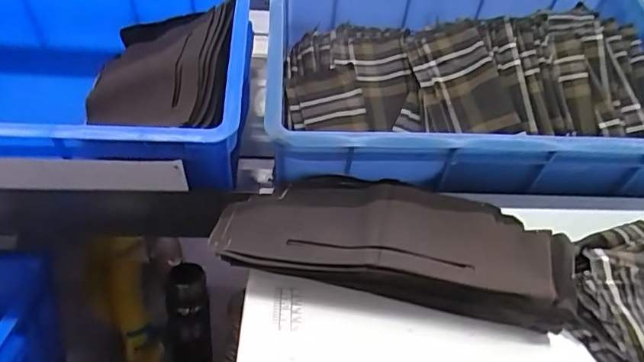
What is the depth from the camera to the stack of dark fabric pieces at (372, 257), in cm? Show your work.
Opposite edges: (219, 215), (576, 296)
Actual size across the line of sight ≈ 34.8 cm
Size in pixels = √((576 − 219)² + (296 − 215)²) = 366 px
Focal length ≈ 540 px
Depth = focal length × actual size ÷ size in pixels = 540 × 34.8 ÷ 366 = 51.3 cm
